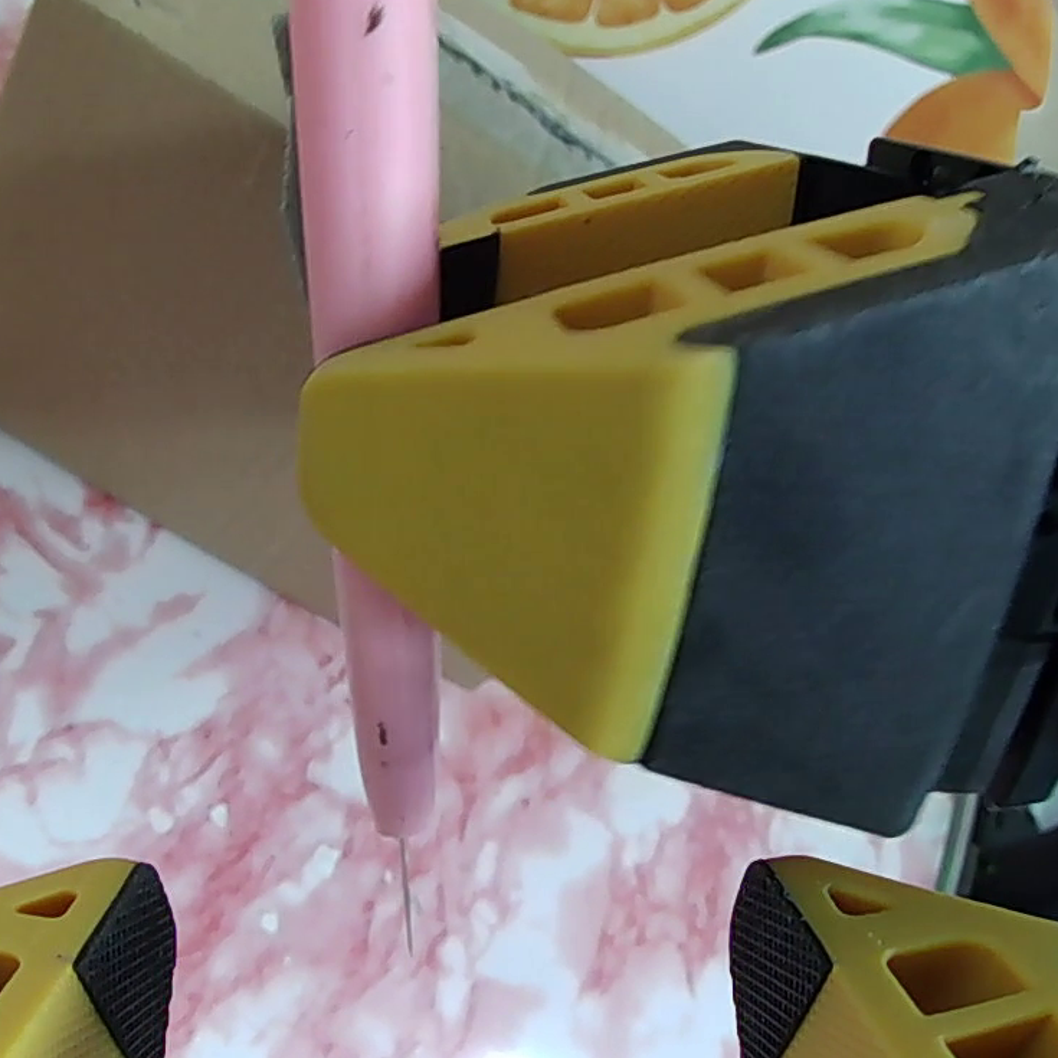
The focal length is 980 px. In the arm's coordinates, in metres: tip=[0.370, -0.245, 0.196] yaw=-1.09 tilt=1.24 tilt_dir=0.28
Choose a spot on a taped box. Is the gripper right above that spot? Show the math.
Taped box: pixel (124, 313)
Going straight down, the gripper lands at: (397, 880)
Offset right in the picture ~ -0.029 m
Offset up in the picture ~ 0.167 m
Picture right, in the arm's axes = (cos(yaw), sin(yaw)) = (cos(-1.09), sin(-1.09)) = (0.462, -0.887)
Picture up, in the arm's axes = (-sin(yaw), cos(yaw)) = (0.887, 0.462)
Move = offset right * picture right + offset up * picture up = -0.029 * (0.462, -0.887) + 0.167 * (0.887, 0.462) = (0.135, 0.103) m
New position = tip + move = (0.370, -0.245) + (0.135, 0.103) = (0.505, -0.142) m
Distance to move = sqrt(0.135**2 + 0.103**2) = 0.170 m
Lined up (within 0.02 m)? 0.170 >= 0.02, so no
